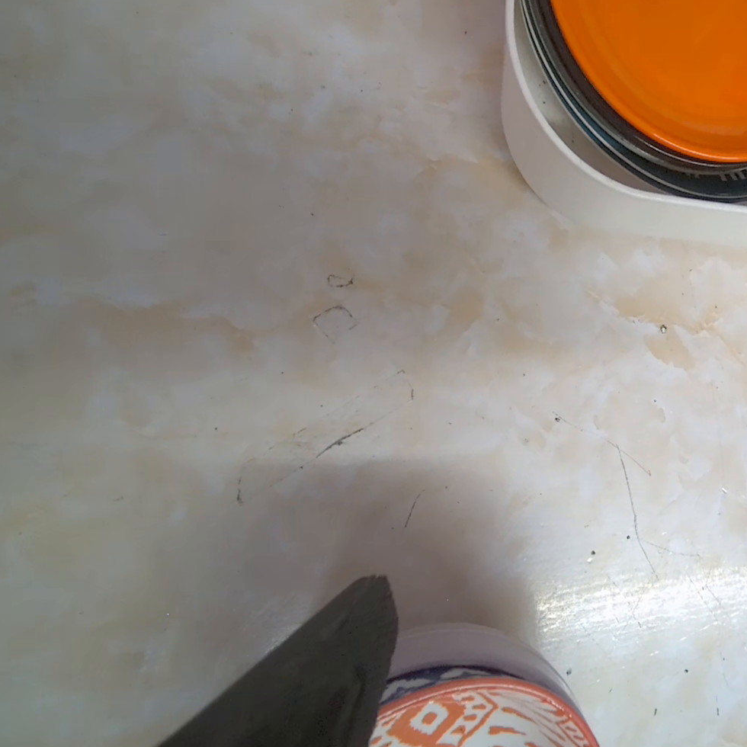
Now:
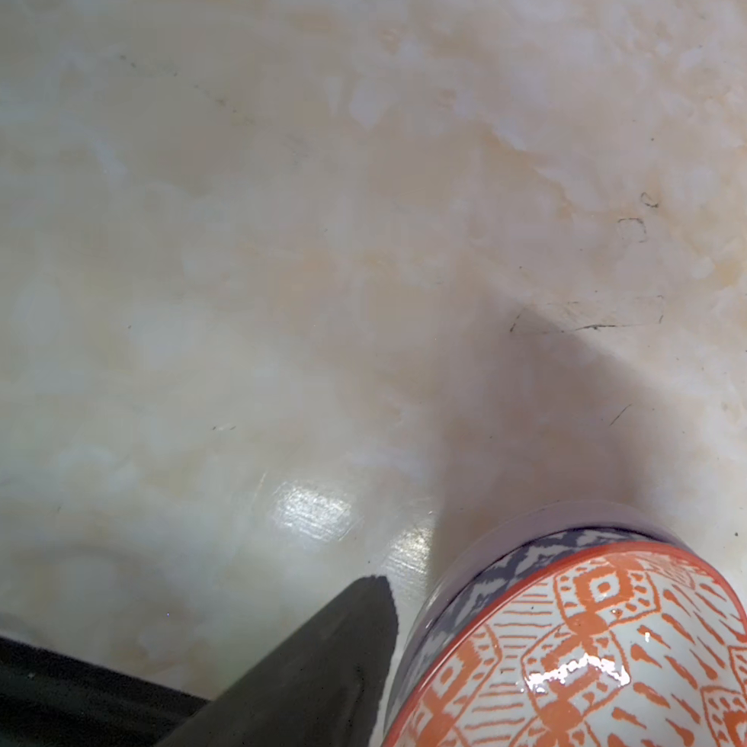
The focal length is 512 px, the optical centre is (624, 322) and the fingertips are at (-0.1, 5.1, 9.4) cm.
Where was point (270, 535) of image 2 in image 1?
out of view
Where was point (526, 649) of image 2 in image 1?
out of view
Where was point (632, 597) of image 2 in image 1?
[465, 709]
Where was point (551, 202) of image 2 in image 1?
[219, 341]
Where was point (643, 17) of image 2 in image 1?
[237, 87]
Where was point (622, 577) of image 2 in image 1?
[442, 700]
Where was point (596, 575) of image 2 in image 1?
[412, 714]
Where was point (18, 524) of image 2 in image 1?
out of view
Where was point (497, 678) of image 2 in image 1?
out of view
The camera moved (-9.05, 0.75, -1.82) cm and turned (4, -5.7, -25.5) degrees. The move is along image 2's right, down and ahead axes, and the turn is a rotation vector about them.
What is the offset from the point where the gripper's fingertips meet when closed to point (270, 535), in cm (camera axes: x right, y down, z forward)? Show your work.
In image 1: out of view, so can't triangulate
Depth ≈ 19.5 cm
Right of the camera ≈ -13.5 cm
Down from the camera ≈ 7.6 cm
From the fingertips = (right, down, depth) - fingertips = (-13.5, 7.6, 19.5) - (-0.1, 5.1, 9.4) = (-13.4, 2.5, 10.1) cm
Between the fingers? no
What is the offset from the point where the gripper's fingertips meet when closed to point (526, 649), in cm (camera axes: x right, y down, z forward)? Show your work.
In image 1: out of view, so can't triangulate
Depth ≈ 18.3 cm
Right of the camera ≈ -3.5 cm
Down from the camera ≈ 10.9 cm
From the fingertips = (right, down, depth) - fingertips = (-3.5, 10.9, 18.3) - (-0.1, 5.1, 9.4) = (-3.4, 5.8, 8.9) cm
Between the fingers? no
